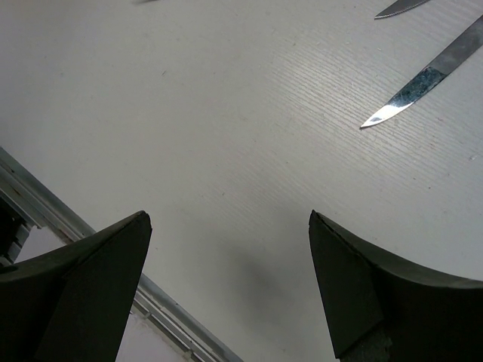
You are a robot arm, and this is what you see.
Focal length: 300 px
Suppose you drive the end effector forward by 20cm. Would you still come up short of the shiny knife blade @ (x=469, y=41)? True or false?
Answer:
false
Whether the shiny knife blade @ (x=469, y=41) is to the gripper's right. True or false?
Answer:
true
